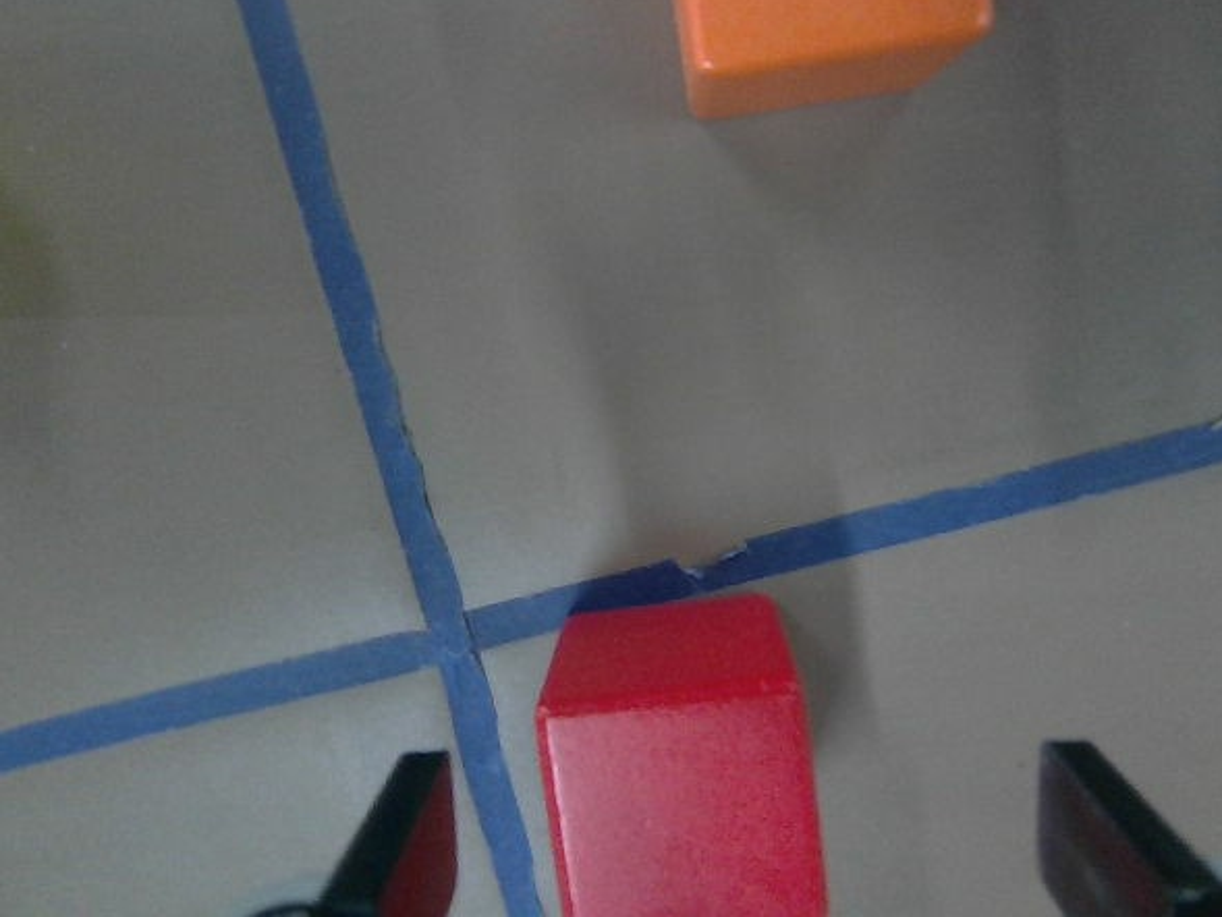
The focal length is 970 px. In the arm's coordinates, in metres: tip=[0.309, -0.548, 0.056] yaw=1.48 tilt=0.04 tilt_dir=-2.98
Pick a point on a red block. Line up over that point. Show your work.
Red block: at (671, 718)
Going straight down, the gripper lands at: (735, 740)
Offset right in the image ≈ -0.011 m
Offset up in the image ≈ 0.004 m
Image right, in the arm's axes = (cos(yaw), sin(yaw)) = (cos(1.48), sin(1.48)) = (0.091, 0.996)
Image up, in the arm's axes = (-sin(yaw), cos(yaw)) = (-0.996, 0.091)
Move = offset right × image right + offset up × image up = -0.011 × (0.091, 0.996) + 0.004 × (-0.996, 0.091) = (-0.005, -0.011) m
Target = tip + move = (0.309, -0.548) + (-0.005, -0.011) = (0.304, -0.559) m
Length of the move = √((-0.005)² + (-0.011)²) = 0.012 m
Already lined up (within 0.02 m)? 0.012 < 0.02, so yes
